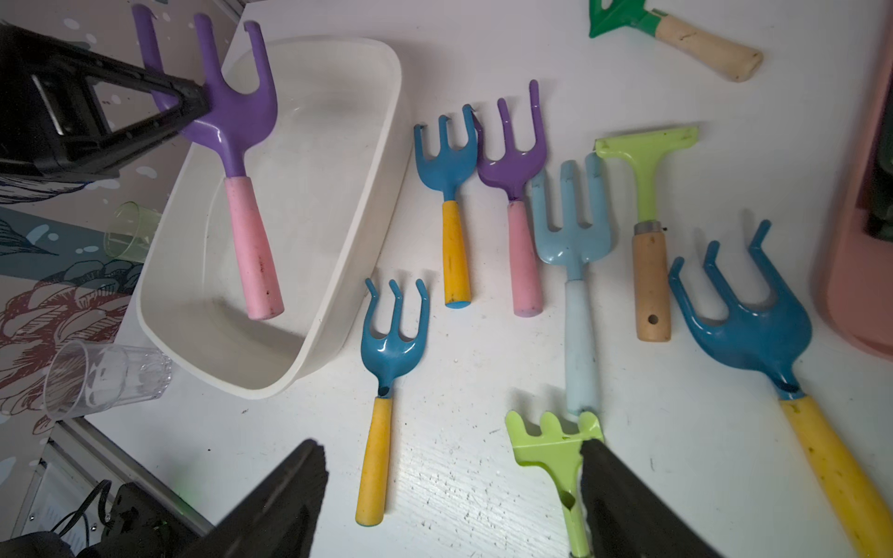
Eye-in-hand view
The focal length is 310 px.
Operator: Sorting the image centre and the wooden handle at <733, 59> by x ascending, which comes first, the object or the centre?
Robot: the centre
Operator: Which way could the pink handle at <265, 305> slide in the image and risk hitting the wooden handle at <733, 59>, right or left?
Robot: right
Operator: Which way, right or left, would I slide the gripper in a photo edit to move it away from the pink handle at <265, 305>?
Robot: right
